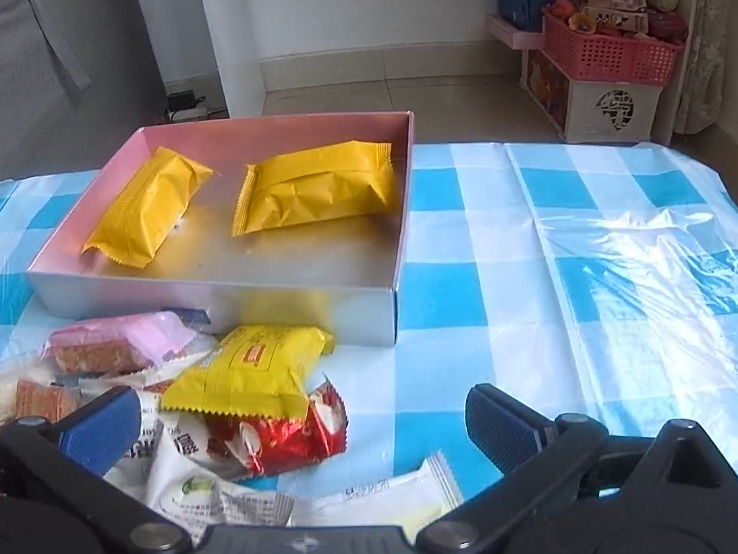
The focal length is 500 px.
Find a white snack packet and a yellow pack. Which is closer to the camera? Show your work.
White snack packet: pixel (413, 500), depth ≈ 19.7 cm
Yellow pack: pixel (338, 180), depth ≈ 33.2 cm
Depths: 19.7 < 33.2
Answer: white snack packet
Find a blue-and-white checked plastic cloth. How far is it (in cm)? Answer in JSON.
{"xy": [601, 281], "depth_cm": 28.3}
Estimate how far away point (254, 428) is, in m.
0.219
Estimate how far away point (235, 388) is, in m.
0.211
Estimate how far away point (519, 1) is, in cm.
94.2
